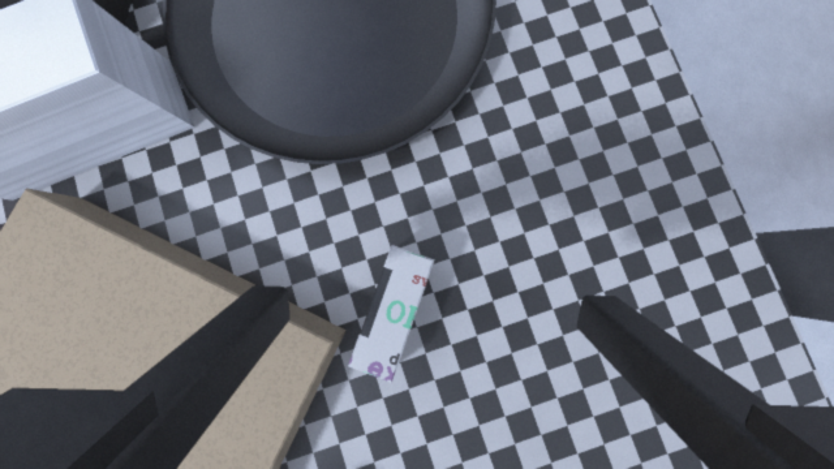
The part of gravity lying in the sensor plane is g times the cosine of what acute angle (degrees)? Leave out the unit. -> 85
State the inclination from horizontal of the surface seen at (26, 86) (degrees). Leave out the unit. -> 0
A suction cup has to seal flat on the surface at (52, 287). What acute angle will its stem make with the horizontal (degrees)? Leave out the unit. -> 90
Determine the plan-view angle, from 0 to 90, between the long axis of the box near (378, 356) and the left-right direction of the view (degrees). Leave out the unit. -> 71
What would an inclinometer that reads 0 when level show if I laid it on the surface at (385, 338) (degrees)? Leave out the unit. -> 0
